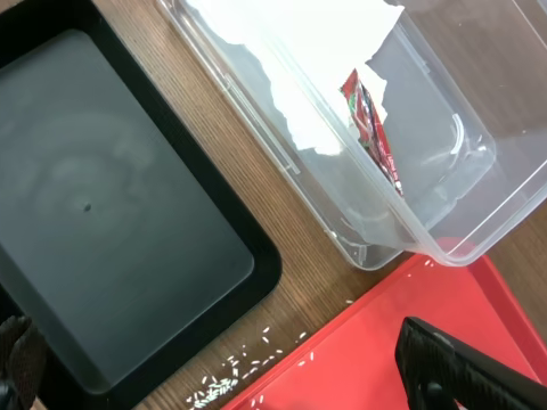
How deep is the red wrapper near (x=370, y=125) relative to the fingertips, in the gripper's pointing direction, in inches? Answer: 8.0 in
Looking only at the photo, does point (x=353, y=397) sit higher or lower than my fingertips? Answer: Lower
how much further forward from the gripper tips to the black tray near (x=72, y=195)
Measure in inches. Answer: 7.6 in
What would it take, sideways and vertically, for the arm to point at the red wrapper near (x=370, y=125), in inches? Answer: 4.4 in right, 0.2 in up
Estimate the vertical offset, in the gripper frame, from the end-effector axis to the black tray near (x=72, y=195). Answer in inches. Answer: 1.9 in down
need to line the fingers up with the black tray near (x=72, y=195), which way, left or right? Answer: Left
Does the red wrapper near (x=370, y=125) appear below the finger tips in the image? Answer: No
